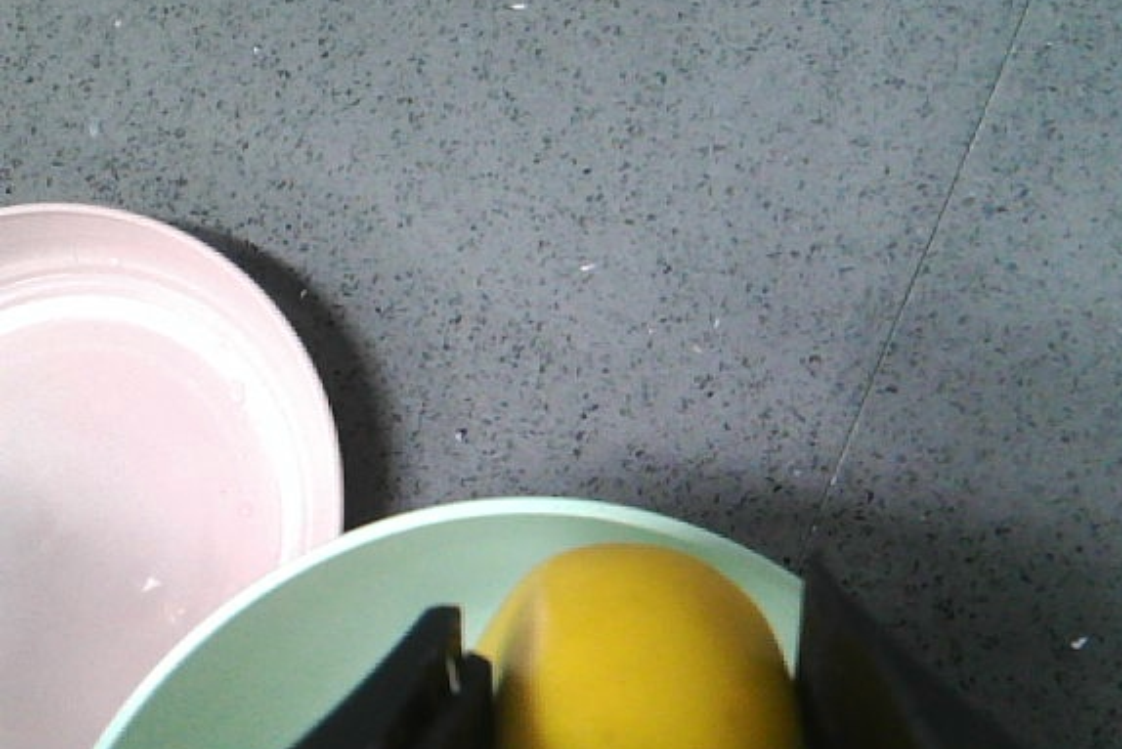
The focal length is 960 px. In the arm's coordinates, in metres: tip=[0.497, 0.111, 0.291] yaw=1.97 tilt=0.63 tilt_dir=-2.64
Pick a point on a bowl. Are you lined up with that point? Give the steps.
Bowl: at (266, 665)
Spot straight below the gripper: (643, 671)
Offset right in the image ≈ -0.090 m
Offset up in the image ≈ 0.002 m
Image right, in the arm's axes = (cos(yaw), sin(yaw)) = (cos(1.97), sin(1.97)) = (-0.389, 0.921)
Image up, in the arm's axes = (-sin(yaw), cos(yaw)) = (-0.921, -0.389)
Move = offset right × image right + offset up × image up = -0.090 × (-0.389, 0.921) + 0.002 × (-0.921, -0.389) = (0.033, -0.084) m
Target = tip + move = (0.497, 0.111) + (0.033, -0.084) = (0.530, 0.027) m
Length of the move = √(0.033² + (-0.084)²) = 0.090 m
Lined up (within 0.02 m)? 0.090 ≥ 0.02, so no
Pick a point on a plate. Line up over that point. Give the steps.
Plate: at (171, 448)
Spot straight below the gripper: (643, 671)
Offset right in the image ≈ -0.159 m
Offset up in the image ≈ 0.069 m
Image right, in the arm's axes = (cos(yaw), sin(yaw)) = (cos(1.97), sin(1.97)) = (-0.389, 0.921)
Image up, in the arm's axes = (-sin(yaw), cos(yaw)) = (-0.921, -0.389)
Move = offset right × image right + offset up × image up = -0.159 × (-0.389, 0.921) + 0.069 × (-0.921, -0.389) = (-0.002, -0.173) m
Target = tip + move = (0.497, 0.111) + (-0.002, -0.173) = (0.495, -0.062) m
Length of the move = √((-0.002)² + (-0.173)²) = 0.173 m
Lined up before the move (within 0.02 m)? 0.173 ≥ 0.02, so no
